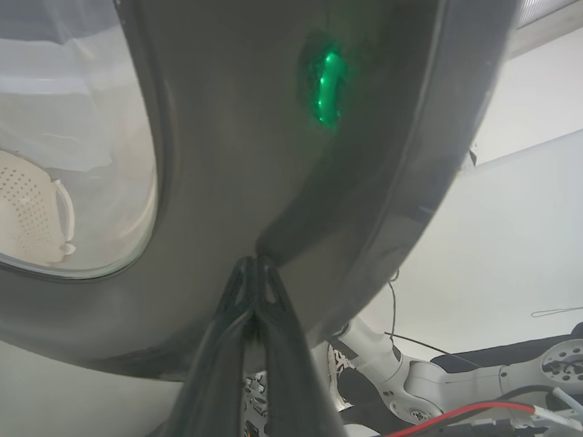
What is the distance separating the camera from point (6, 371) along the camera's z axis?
1.377 ft

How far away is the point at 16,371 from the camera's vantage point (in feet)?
1.412

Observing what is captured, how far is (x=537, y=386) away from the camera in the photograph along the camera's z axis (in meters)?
0.366

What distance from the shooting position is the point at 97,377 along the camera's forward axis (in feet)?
1.730

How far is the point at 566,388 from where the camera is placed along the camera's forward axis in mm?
347

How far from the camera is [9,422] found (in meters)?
0.403
